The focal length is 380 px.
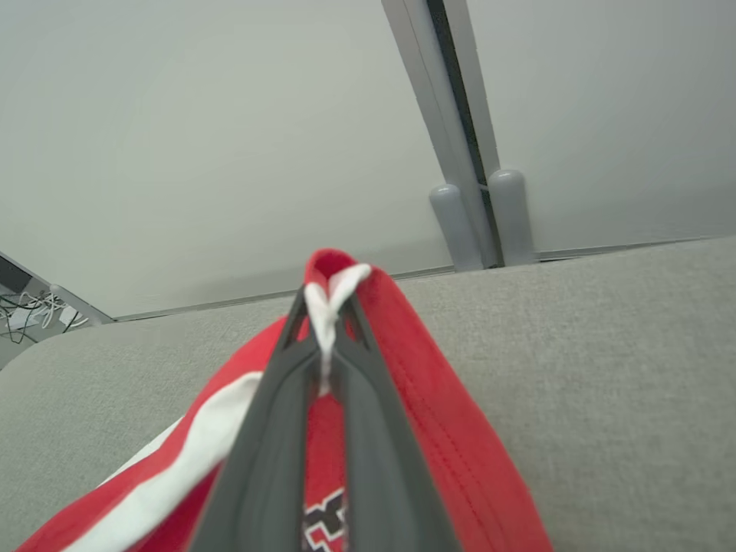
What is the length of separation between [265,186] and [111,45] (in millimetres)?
237

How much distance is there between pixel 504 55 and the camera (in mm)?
357

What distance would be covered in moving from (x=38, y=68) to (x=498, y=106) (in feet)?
1.800

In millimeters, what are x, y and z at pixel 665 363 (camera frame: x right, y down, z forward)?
(130, 38, 173)

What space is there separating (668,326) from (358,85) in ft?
1.119

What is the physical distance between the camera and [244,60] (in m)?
0.381

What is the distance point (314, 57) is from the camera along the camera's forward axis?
1.222 feet

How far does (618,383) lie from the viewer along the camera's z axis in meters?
0.174

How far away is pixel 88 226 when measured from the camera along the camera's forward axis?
25.79 inches

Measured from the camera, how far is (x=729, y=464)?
0.141 m

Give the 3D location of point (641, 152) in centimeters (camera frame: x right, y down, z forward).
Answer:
(29.0, -13.2, 41.8)

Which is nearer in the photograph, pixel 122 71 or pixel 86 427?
pixel 86 427

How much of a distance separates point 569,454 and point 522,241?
41.1 centimetres

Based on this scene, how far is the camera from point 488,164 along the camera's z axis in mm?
455

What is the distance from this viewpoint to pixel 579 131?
40.8 centimetres

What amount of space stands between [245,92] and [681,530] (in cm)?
47.5

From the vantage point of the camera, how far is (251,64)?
38.4 centimetres

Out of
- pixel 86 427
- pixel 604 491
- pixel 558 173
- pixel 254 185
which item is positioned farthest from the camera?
pixel 254 185

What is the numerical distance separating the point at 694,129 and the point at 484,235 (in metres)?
0.242

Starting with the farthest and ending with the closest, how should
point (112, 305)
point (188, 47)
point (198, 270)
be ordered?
point (112, 305) → point (198, 270) → point (188, 47)

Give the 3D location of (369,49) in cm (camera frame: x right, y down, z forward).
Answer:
(0.2, -22.2, 36.3)

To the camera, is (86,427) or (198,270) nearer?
(86,427)

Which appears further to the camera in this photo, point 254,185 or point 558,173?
point 254,185
